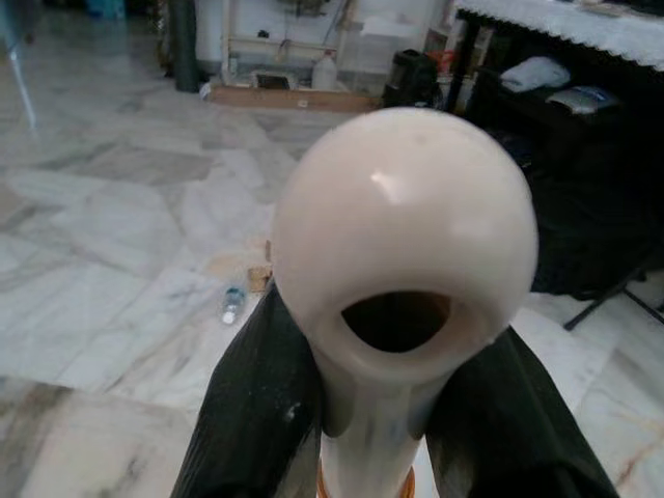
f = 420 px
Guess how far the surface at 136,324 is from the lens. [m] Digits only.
1.033
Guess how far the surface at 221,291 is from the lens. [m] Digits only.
1.173
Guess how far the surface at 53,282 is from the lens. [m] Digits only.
1.099
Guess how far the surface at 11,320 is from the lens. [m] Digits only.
0.988
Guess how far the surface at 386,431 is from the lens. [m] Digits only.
0.074
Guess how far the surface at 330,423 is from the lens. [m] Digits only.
0.077
